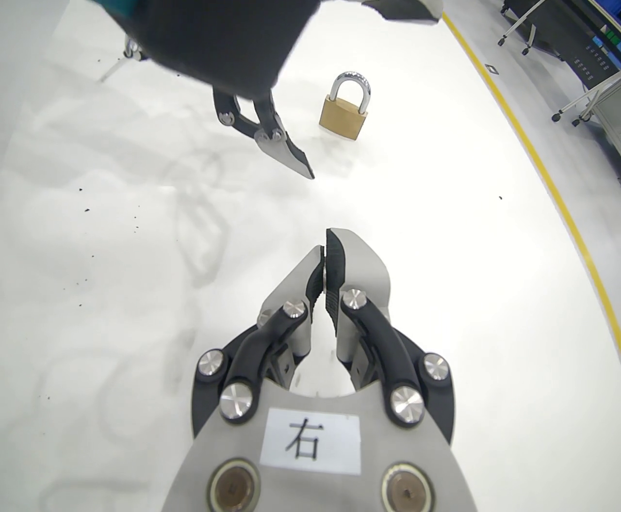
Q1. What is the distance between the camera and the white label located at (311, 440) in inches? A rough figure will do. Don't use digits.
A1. two inches

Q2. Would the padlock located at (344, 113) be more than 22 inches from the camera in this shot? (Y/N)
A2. N

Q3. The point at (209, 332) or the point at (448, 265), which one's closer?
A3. the point at (209, 332)

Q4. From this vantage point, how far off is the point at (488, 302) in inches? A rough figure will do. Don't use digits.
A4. eight inches

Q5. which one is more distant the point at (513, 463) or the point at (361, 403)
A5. the point at (513, 463)

